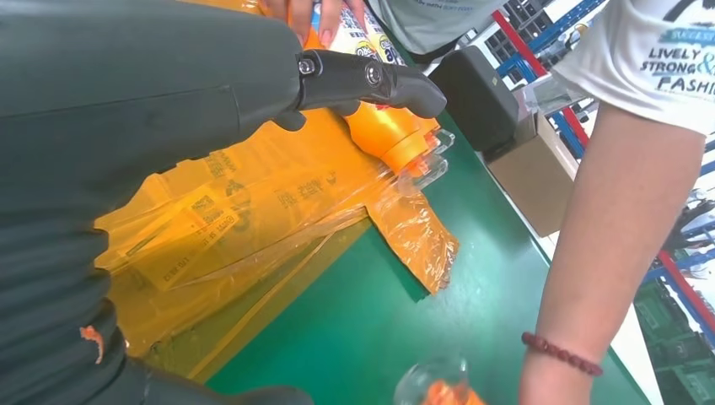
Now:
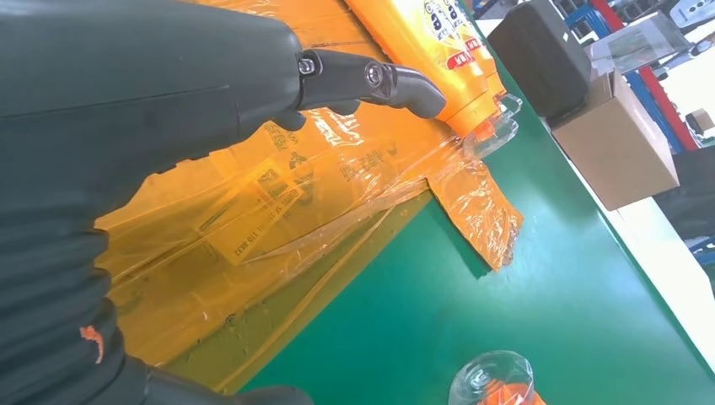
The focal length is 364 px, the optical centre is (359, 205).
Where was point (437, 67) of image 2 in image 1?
[373, 103]
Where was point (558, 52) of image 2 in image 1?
[488, 94]
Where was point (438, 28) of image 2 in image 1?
hidden
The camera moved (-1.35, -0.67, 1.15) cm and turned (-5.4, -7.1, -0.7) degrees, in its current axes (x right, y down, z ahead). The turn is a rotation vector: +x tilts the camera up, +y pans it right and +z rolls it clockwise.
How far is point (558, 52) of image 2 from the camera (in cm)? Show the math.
In image 1: (488, 94)
Lens distortion: small
Corrected for the turn = (488, 94) rotated by (5.4, 7.1, 0.7) degrees = (549, 50)
Parallax in x = 549 - 558 = -9 px, too small to triangulate
Depth by eye ≈ 64.9 cm
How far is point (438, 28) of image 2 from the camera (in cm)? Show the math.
In image 1: hidden, so can't triangulate
Depth by eye ≈ 37.4 cm
